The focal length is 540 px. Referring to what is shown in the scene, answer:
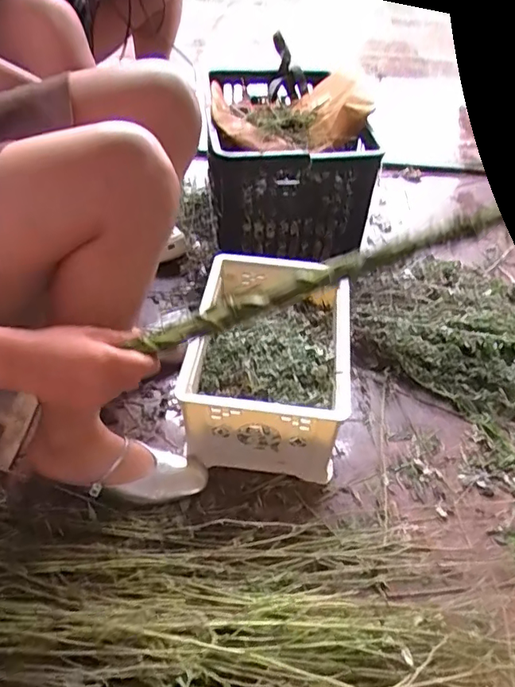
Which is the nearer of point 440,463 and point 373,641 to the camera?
point 373,641

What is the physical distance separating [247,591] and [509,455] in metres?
0.48

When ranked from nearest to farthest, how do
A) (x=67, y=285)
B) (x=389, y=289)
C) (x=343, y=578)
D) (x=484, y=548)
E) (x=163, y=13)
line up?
(x=67, y=285) < (x=343, y=578) < (x=484, y=548) < (x=389, y=289) < (x=163, y=13)

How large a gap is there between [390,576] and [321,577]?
3.50 inches

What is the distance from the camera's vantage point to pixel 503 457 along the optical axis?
2.818ft

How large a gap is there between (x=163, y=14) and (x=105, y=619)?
4.081 ft

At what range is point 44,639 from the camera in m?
0.55

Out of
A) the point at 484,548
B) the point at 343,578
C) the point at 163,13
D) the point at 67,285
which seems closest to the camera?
the point at 67,285

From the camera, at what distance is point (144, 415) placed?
0.90m

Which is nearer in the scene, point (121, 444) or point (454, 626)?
point (454, 626)

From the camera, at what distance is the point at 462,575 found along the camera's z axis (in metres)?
0.69

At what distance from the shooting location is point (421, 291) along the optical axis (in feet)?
3.59

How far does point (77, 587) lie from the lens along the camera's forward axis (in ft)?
2.07

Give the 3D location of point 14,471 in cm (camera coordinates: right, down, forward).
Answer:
(-35.8, 18.8, 79.0)

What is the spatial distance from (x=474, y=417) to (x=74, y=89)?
77.7 centimetres

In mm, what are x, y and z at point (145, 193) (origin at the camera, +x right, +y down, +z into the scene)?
(-108, -145, 520)

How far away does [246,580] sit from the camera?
2.159 feet

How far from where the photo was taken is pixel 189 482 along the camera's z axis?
2.644 ft

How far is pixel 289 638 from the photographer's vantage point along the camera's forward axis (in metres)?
0.59

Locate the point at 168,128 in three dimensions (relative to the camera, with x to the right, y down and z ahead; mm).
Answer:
(-125, -304, 756)

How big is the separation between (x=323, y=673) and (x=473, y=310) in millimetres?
723

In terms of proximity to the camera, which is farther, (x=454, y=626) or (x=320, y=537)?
(x=320, y=537)

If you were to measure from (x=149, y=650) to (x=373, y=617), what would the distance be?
9.84 inches
